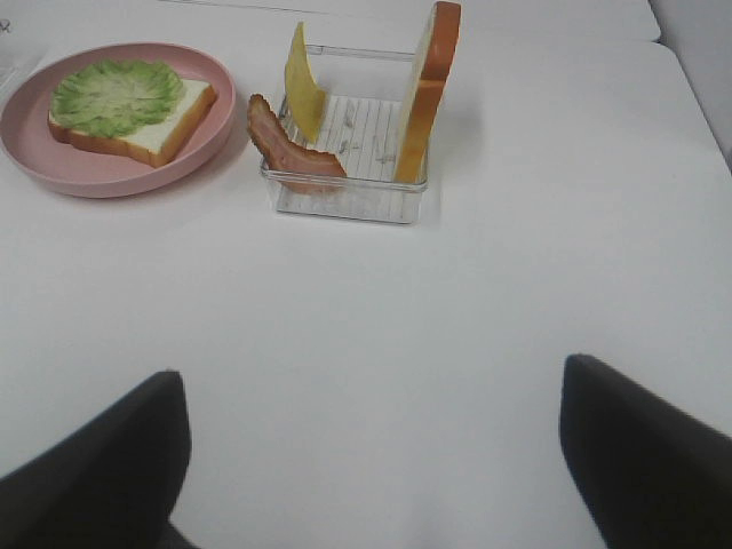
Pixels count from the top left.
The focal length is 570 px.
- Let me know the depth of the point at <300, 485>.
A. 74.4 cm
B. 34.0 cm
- B. 34.0 cm
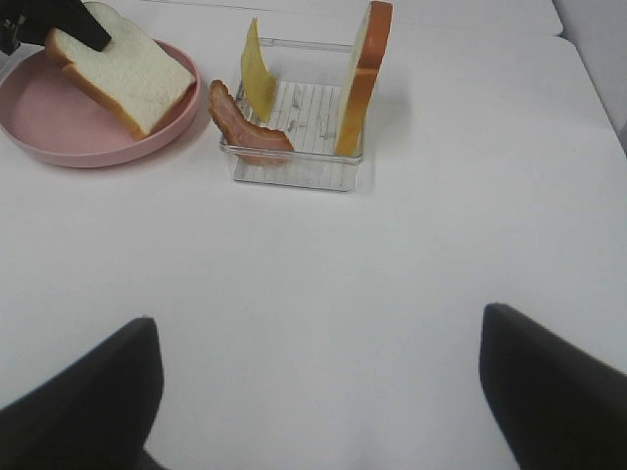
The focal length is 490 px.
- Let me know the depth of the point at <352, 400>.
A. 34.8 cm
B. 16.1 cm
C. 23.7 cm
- A. 34.8 cm
